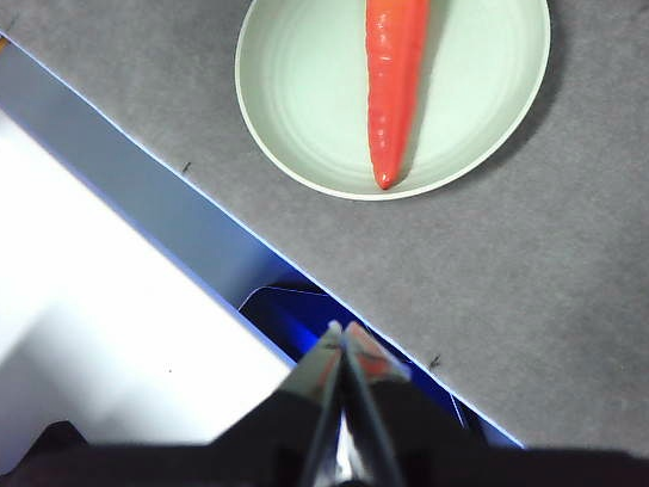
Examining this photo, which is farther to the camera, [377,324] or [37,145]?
[37,145]

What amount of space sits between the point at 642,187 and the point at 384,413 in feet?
0.911

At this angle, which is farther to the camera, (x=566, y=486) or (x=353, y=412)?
(x=353, y=412)

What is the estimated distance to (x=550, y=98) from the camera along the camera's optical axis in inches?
12.82

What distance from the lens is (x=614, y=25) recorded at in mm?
321

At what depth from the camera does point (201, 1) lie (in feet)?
1.352

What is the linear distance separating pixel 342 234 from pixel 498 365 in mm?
124

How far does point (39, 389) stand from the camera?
15.94 inches

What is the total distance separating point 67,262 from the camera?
41.4 centimetres

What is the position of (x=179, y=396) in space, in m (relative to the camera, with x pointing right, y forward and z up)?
(-0.098, 0.371, -0.104)

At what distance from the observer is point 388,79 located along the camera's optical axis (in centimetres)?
32.4

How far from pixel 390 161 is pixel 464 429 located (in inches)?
9.85

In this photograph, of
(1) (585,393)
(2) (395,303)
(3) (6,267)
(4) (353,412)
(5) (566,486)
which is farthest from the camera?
(3) (6,267)

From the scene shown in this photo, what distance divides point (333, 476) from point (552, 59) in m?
0.305

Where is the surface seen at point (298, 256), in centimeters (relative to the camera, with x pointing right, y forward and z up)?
(-1.7, 35.5, -0.8)

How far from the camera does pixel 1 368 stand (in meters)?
0.417

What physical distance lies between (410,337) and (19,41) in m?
0.400

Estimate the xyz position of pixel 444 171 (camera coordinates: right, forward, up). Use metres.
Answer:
(0.073, 0.324, 0.044)

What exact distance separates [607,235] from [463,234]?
0.080 meters

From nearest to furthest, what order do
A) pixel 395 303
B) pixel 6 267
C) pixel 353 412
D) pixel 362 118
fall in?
pixel 353 412 < pixel 395 303 < pixel 362 118 < pixel 6 267

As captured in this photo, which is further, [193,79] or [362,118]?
[193,79]

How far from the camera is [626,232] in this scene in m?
0.299

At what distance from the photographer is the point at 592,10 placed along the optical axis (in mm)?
327
